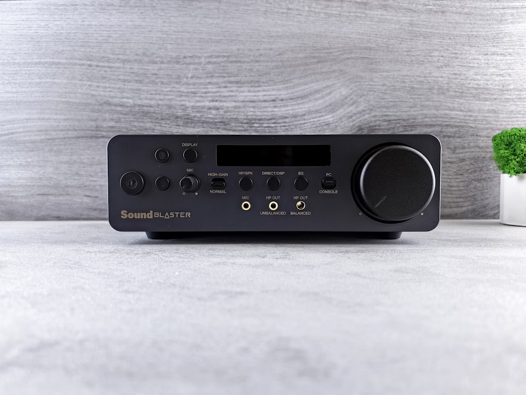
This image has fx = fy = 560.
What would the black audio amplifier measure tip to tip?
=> About 229 mm, I think.
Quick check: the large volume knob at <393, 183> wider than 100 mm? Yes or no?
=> no
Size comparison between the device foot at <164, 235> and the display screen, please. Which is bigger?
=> I think the display screen.
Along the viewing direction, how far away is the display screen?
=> Maybe 388 mm.
